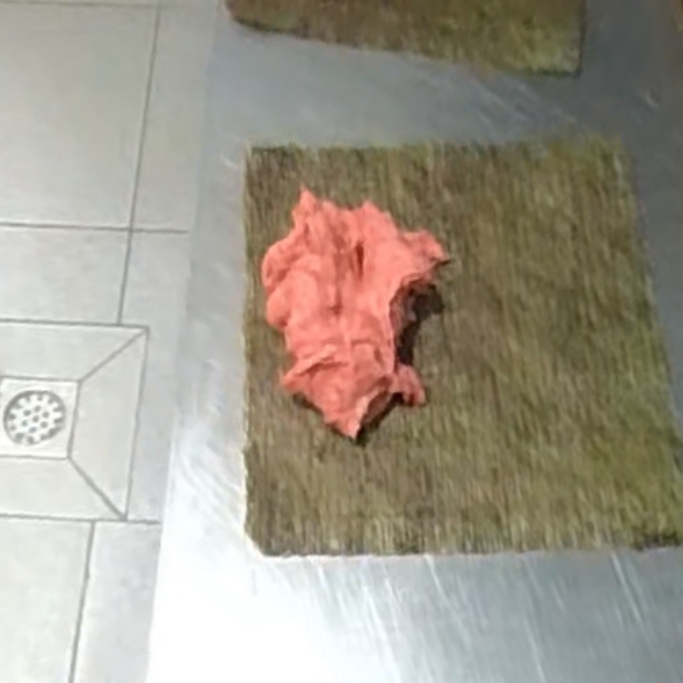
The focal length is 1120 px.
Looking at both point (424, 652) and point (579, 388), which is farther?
point (579, 388)

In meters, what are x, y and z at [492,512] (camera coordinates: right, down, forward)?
(0.062, 0.070, 0.468)

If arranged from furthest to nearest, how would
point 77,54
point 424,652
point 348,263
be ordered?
1. point 77,54
2. point 348,263
3. point 424,652

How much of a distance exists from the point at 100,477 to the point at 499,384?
0.917 metres

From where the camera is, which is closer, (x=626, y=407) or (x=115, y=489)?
(x=626, y=407)

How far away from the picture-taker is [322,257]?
483 mm

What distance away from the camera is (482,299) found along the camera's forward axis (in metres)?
0.513

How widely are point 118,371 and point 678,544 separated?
1.014 metres

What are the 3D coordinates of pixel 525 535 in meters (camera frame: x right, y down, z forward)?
(0.074, 0.078, 0.464)

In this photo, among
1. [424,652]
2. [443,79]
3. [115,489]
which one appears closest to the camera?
[424,652]

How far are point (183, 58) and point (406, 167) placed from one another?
111.5 cm

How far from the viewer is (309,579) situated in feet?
1.497

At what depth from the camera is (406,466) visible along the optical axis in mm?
477

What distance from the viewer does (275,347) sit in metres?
0.491

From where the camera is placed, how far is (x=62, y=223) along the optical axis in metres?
1.496

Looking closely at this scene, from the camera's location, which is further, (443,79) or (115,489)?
(115,489)

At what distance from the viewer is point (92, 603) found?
4.197 feet

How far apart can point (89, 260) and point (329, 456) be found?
1039 mm

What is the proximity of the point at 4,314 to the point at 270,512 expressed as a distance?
1045 mm

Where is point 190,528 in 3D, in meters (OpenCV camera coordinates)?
(-0.062, 0.077, 0.463)

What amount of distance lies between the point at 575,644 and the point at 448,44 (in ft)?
1.008

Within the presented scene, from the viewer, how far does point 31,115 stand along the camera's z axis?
1.615 metres

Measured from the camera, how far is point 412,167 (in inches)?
21.21
